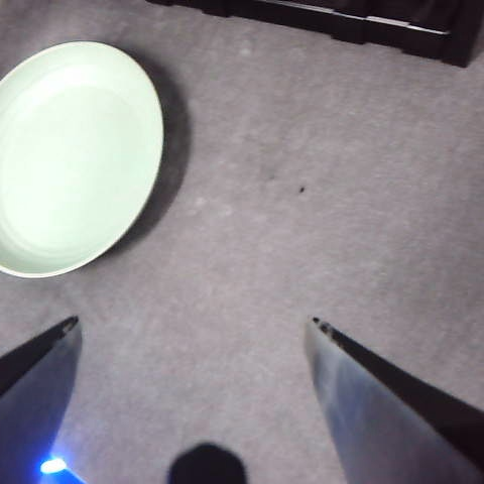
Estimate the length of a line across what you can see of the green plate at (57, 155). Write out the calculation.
Real span ≈ 19.8 cm
Opposite edges: (1, 270), (119, 49)
Apparent span = √((119 − 1)² + (270 − 49)²) = 251 px
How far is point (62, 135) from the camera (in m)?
0.398
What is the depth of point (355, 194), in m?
0.300
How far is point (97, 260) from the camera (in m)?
0.363
